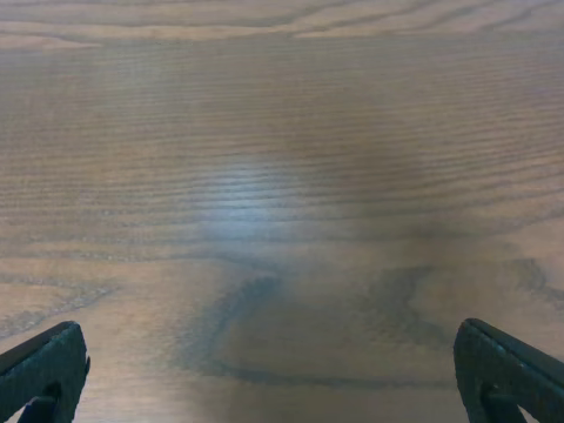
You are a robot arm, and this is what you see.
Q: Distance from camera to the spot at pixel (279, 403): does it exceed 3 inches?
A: Yes
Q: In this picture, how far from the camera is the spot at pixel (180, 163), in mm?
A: About 220 millimeters
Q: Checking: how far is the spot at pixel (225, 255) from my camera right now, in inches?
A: About 7.7 inches
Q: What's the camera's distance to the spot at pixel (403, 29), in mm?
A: About 287 millimeters
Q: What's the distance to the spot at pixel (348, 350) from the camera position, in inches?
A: About 7.0 inches
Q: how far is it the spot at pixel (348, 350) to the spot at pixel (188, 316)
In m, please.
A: About 0.076 meters
